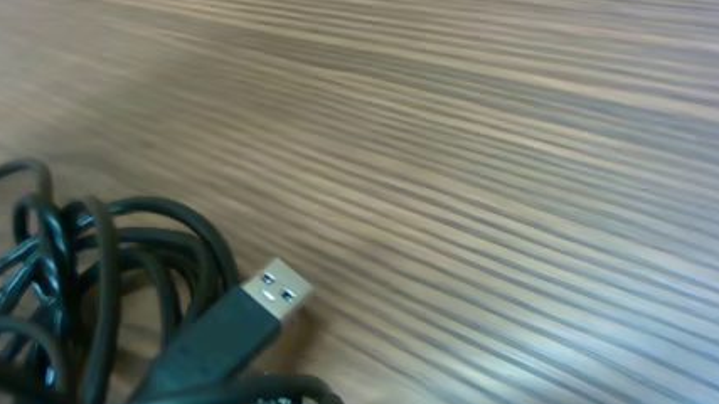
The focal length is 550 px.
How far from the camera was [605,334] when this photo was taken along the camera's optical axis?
12.5cm

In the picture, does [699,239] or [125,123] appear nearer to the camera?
[699,239]

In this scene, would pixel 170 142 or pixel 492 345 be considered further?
pixel 170 142

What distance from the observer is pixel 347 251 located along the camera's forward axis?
0.509 ft

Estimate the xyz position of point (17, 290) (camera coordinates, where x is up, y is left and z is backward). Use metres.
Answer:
(-0.028, 0.110, -0.166)

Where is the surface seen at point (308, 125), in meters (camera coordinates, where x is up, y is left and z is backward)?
(0.026, 0.017, -0.184)

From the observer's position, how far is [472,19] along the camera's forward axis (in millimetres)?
185

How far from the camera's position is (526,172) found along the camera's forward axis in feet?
0.496

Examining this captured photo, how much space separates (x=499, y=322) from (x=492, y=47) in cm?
8.9

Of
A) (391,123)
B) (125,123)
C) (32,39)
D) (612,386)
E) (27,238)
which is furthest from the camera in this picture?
(32,39)

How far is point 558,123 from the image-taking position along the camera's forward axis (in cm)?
15.6

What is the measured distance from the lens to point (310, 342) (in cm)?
14.5

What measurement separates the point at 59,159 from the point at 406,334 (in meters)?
0.166

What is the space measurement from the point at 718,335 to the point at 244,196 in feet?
0.425

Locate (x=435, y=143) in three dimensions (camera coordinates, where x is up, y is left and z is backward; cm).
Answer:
(1.7, -2.2, -16.5)

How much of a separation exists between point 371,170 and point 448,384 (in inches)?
2.62

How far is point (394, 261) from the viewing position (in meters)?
0.149

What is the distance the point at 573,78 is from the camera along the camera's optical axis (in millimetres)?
162

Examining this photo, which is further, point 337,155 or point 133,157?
point 133,157

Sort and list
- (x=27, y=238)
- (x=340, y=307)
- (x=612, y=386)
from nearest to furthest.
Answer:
(x=612, y=386), (x=340, y=307), (x=27, y=238)

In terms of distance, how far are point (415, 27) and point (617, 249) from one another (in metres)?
0.100

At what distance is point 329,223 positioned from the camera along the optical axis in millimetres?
162

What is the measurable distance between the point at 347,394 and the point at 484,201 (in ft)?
0.205
